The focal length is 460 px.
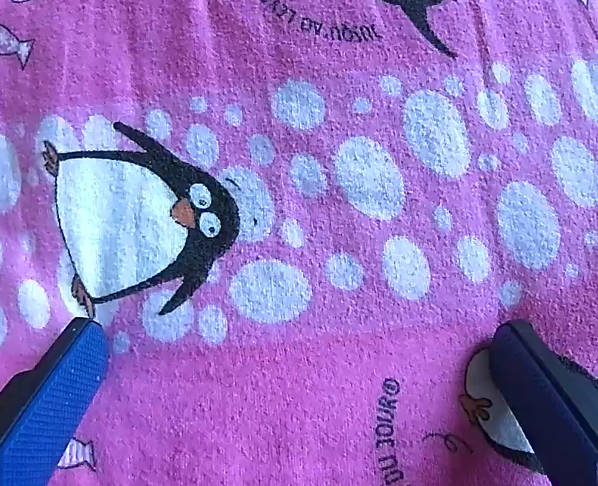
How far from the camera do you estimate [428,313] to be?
4.28 inches

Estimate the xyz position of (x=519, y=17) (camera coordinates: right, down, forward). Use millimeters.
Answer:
(72, -71, 122)

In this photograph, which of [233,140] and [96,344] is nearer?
[96,344]

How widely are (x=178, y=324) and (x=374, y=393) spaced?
50 mm

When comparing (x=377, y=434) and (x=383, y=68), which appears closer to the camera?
(x=377, y=434)

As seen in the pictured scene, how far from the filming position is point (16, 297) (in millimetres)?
109

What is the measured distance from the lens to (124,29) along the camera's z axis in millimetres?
118

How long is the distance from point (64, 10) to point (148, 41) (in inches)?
1.29

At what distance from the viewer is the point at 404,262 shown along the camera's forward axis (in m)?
0.113

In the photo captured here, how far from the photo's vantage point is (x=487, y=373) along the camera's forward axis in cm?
10.3

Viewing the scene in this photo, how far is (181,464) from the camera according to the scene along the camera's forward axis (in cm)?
9.2

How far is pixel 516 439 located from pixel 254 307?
7.2cm

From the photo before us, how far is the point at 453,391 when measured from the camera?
0.332ft

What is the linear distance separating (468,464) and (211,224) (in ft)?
0.288

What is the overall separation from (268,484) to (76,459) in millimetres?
46

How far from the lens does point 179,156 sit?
0.120 meters

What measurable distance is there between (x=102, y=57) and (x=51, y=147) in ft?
0.101

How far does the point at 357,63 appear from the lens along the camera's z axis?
121 mm

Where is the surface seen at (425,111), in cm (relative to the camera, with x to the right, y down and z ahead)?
(3.6, -3.6, 12.0)

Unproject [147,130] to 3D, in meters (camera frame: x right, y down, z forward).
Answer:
(-0.043, -0.031, 0.120)
